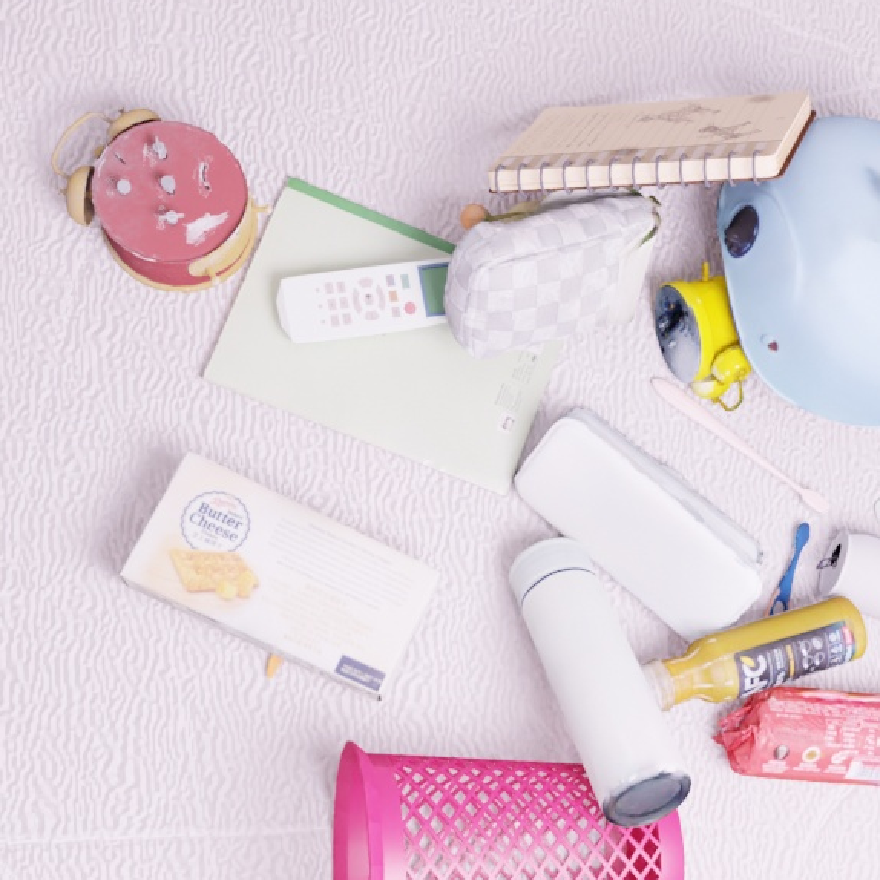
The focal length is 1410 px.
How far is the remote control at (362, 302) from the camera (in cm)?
110.0
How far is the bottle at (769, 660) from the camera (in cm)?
108.4
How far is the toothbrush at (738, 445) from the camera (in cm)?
116.6
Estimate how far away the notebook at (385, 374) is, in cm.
112.0
